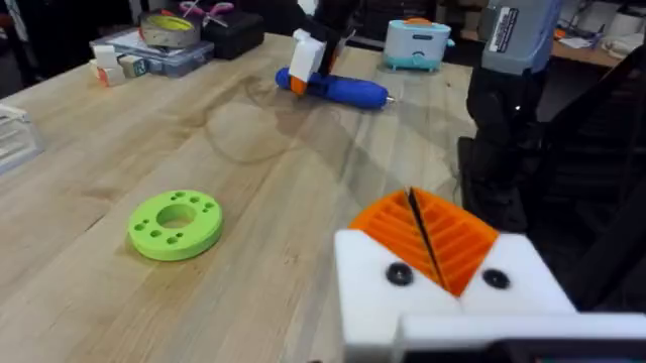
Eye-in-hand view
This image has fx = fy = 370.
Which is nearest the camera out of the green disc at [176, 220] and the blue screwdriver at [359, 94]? The green disc
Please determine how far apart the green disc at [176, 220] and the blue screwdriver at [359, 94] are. Approx. 37.2 cm
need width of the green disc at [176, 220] Approx. 8.7 cm
